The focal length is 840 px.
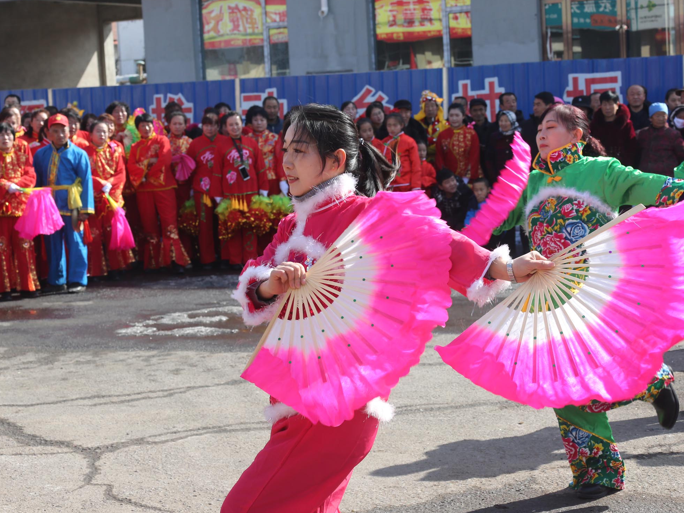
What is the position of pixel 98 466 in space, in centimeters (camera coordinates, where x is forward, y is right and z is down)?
(380, -111, 95)

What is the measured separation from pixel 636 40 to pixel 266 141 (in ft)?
25.1

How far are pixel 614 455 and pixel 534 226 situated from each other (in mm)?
1070

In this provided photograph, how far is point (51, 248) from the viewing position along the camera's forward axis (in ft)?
29.2

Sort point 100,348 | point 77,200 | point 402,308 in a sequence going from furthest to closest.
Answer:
point 77,200 → point 100,348 → point 402,308

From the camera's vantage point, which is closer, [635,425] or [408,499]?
[408,499]

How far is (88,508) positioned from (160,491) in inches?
11.6

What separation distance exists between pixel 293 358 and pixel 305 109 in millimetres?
756

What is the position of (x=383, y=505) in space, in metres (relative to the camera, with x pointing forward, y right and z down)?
(3.32, 0.17, 0.99)

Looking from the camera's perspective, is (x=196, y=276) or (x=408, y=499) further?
(x=196, y=276)

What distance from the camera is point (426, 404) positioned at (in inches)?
183

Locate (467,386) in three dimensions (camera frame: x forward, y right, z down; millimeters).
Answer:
(4979, 748, 772)

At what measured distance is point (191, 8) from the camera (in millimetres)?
15851

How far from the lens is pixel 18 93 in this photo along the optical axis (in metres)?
13.3

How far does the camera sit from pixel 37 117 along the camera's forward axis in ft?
31.9

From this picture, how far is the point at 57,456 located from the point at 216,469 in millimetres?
809

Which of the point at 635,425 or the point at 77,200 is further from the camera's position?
the point at 77,200

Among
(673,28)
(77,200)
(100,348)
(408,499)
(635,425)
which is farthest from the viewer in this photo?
(673,28)

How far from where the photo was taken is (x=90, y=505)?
336 cm

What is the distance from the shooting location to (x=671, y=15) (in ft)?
46.0

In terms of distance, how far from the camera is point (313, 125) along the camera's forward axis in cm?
248

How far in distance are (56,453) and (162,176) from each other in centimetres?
627

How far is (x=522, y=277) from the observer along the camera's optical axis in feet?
7.76
